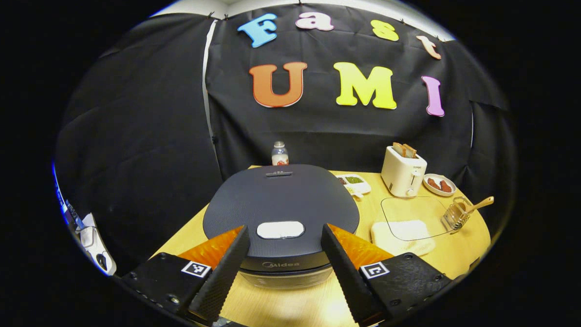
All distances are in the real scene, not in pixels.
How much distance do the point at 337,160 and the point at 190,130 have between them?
868 millimetres

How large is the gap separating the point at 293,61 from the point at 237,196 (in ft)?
2.74

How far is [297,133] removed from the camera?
0.83 metres

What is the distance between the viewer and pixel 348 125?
30.36 inches

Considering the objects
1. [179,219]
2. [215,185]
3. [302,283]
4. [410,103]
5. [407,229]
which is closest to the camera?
[302,283]

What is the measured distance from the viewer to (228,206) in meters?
0.20

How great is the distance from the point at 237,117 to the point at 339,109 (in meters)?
0.56

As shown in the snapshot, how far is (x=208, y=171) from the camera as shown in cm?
89.6

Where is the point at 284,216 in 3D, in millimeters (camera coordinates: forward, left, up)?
(184, 8, -75)

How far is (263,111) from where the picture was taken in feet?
2.63

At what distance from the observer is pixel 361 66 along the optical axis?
635 millimetres

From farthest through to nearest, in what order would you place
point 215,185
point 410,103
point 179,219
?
1. point 215,185
2. point 179,219
3. point 410,103

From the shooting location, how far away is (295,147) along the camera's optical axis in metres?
0.86

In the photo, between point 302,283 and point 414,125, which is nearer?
point 302,283

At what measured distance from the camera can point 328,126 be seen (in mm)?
792

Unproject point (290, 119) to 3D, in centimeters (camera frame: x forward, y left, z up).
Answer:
(80.5, 0.3, 26.7)

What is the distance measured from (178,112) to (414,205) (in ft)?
3.97

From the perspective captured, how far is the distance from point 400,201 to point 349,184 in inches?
8.80

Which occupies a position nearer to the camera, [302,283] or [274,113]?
[302,283]

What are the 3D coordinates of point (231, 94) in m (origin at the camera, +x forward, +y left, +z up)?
(0.772, 0.339, 0.450)

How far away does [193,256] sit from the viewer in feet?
0.25

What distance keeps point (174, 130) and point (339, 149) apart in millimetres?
926

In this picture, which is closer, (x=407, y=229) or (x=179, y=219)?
(x=407, y=229)
